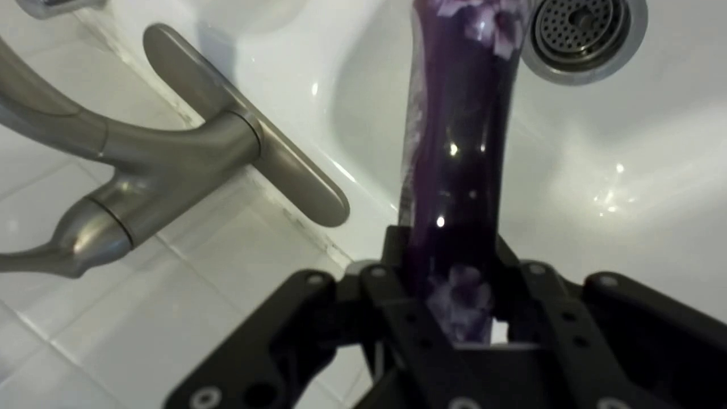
If I'm looking through this camera, how far away is the bottle located at 462,136?
(1) 136 millimeters
(2) 62 millimeters
(1) 136 millimeters
Where along the depth axis is point 164,37, counting from the camera?
(1) 196 millimeters
(2) 408 millimeters
(3) 94 millimeters
(2) 408 millimeters
How far off is point 346,92 from whoever took this picture?
(1) 215 millimeters
(2) 569 millimeters
(3) 350 millimeters
(4) 132 millimeters
(3) 350 millimeters
Need the closer of point 124,26 and point 372,95 to the camera.
(1) point 124,26
(2) point 372,95
(2) point 372,95
